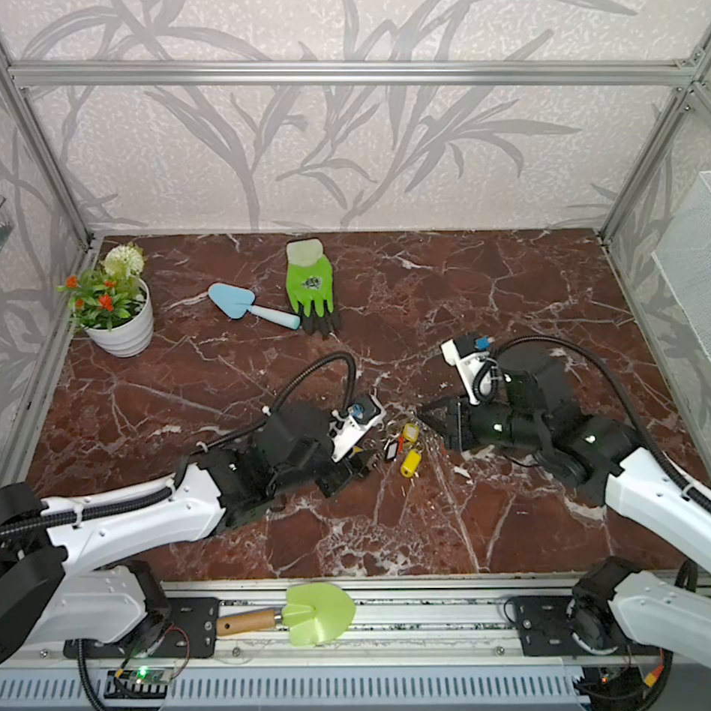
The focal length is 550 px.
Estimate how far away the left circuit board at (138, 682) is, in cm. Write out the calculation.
Physical size: about 8.2 cm
Opposite edges: (106, 682), (171, 682)
Size in the image = 171 - 106 = 65 px
Depth = focal length * physical size / size in the image = 550 * 8.2 / 65 = 69.4 cm
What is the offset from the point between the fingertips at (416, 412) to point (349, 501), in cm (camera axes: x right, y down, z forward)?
-9.2, 15.7, 7.8
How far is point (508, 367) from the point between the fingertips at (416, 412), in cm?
19.8
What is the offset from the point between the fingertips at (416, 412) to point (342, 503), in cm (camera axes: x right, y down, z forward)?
-10.3, 16.0, 7.7
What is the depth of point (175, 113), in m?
1.04
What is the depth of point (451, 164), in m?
1.15
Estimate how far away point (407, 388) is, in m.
0.99
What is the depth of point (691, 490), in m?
0.51
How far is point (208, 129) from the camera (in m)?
1.07
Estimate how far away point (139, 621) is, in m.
0.63
